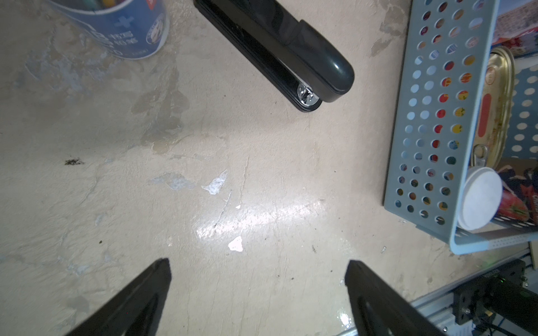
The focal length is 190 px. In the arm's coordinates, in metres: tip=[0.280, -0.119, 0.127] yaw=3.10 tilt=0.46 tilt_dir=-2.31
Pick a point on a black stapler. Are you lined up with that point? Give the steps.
Black stapler: at (279, 52)
Spot straight below the gripper: (228, 200)
Offset right in the picture ≈ 0.039 m
Offset up in the picture ≈ 0.128 m
Picture right, in the arm's axes = (cos(yaw), sin(yaw)) = (cos(3.10), sin(3.10)) = (-0.999, 0.042)
Picture up, in the arm's axes = (-sin(yaw), cos(yaw)) = (-0.042, -0.999)
Move = offset right × picture right + offset up × picture up = 0.039 × (-0.999, 0.042) + 0.128 × (-0.042, -0.999) = (-0.044, -0.126) m
Goal = tip + move = (0.280, -0.119) + (-0.044, -0.126) = (0.236, -0.245) m
Distance to move = √((-0.044)² + (-0.126)²) = 0.133 m
Lined up (within 0.02 m)? 0.133 ≥ 0.02, so no
